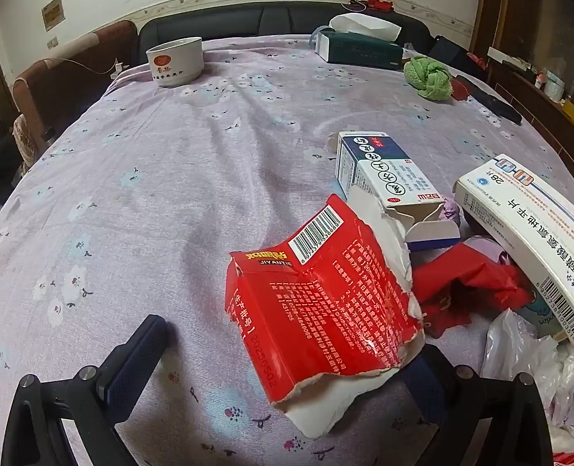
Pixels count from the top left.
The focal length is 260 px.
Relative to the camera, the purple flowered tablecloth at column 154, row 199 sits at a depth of 159 mm.
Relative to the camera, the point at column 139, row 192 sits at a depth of 163 mm.
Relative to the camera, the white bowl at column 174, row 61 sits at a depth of 269 mm.
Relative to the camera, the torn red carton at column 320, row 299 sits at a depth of 100 mm.
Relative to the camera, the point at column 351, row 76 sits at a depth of 323 mm.
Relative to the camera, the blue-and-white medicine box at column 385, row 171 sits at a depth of 129 mm.
